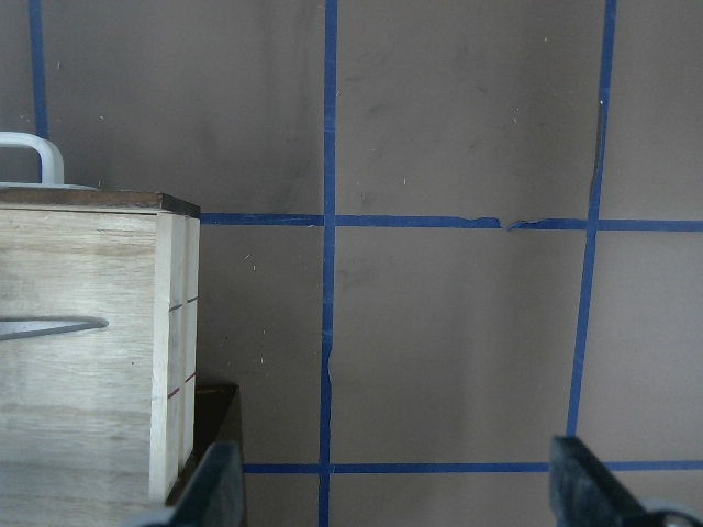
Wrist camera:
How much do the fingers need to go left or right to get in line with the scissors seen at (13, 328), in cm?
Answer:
Left by 23.9 cm
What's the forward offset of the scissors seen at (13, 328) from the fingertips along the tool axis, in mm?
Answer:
175 mm
